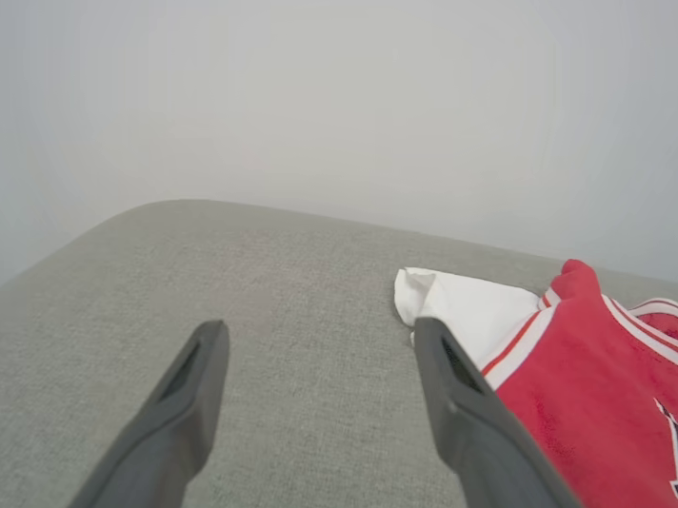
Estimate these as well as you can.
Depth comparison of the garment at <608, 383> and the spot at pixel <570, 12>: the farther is the spot at pixel <570, 12>.
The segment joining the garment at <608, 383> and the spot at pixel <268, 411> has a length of one hundred ninety-nine millimetres.
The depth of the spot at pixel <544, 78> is five hundred fifty-five millimetres.
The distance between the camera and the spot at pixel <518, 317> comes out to three hundred thirty-three millimetres.
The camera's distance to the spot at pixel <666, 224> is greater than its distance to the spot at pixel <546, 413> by three hundred forty-six millimetres.
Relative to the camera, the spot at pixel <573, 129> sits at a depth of five hundred seventy-six millimetres.
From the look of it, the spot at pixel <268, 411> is two hundred sixty-one millimetres from the camera.
